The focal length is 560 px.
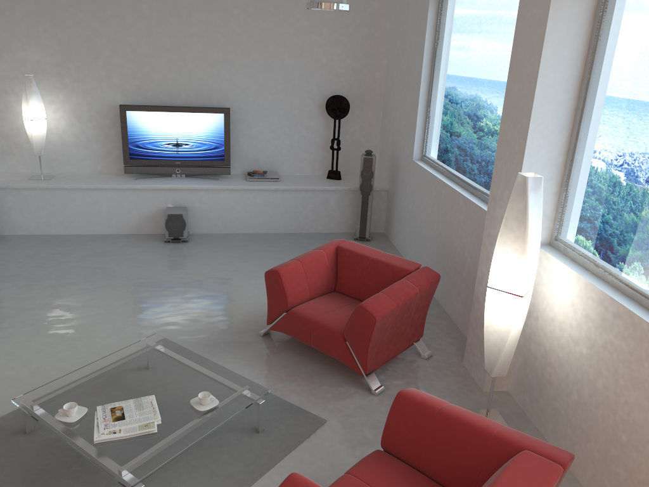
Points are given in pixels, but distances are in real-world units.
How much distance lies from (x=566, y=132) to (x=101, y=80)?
18.7 feet

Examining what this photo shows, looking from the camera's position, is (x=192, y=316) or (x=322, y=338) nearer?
(x=322, y=338)

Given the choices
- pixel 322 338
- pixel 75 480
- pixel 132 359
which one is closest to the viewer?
pixel 75 480

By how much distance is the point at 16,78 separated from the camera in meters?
6.90

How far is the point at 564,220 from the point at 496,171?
584 millimetres

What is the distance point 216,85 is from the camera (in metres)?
7.30

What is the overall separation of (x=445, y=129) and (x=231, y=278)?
2.76 meters

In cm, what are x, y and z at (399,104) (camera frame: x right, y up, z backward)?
(93, 173, -699)

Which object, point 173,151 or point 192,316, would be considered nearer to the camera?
point 192,316

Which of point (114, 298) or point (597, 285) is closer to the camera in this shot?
point (597, 285)

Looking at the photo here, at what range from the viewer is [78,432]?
322cm

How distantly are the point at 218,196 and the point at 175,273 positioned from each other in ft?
4.82

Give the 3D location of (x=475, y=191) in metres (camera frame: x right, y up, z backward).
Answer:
(1.37, 0.48, -5.11)

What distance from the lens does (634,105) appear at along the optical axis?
10.3 feet

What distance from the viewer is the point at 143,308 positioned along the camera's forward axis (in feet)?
17.4

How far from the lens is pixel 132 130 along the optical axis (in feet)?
23.3

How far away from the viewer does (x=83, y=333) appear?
4.82m

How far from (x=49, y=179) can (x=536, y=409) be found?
6.12 metres

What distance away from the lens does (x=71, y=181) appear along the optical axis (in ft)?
22.9

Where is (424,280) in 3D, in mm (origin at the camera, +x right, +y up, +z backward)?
(804, -297, -4501)

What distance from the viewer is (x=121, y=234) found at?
7.14m

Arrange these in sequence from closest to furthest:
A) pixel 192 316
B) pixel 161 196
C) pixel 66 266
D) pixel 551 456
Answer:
pixel 551 456
pixel 192 316
pixel 66 266
pixel 161 196

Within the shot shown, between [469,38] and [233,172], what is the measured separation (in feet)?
12.2
